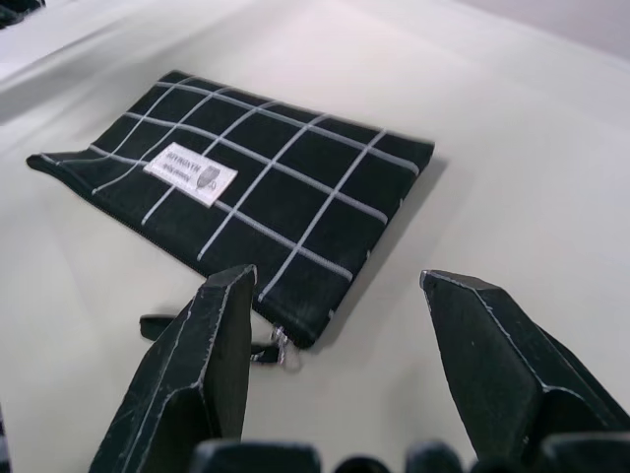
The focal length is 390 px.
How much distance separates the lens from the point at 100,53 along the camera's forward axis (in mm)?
380

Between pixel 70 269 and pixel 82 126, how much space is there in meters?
0.142

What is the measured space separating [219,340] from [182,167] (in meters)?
0.191

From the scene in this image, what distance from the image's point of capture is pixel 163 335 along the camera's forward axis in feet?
0.221

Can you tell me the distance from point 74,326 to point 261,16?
30.0cm

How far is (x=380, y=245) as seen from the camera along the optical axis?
0.650 ft

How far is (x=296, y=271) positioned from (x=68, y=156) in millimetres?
208

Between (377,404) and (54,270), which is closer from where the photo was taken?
(377,404)

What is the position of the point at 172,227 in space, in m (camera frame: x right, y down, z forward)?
(-0.076, -0.005, 0.215)

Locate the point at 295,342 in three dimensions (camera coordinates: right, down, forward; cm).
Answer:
(-0.6, 4.7, 17.2)

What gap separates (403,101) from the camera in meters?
0.252

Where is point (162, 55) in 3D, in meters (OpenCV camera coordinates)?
(-0.133, -0.164, 0.348)

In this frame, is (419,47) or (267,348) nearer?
(267,348)

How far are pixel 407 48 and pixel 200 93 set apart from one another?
155 mm

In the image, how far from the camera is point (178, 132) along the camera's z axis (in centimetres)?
25.5

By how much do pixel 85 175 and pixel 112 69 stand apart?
0.516 ft

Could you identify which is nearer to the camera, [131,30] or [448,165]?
[448,165]

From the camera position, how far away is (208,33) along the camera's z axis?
35.2 cm

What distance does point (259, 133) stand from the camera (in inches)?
9.41

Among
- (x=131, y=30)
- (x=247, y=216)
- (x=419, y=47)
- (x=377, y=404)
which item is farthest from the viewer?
(x=131, y=30)

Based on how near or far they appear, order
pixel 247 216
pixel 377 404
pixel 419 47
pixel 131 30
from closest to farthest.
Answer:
pixel 377 404 → pixel 247 216 → pixel 419 47 → pixel 131 30

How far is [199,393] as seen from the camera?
58 millimetres

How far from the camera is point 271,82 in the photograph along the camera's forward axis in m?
0.288
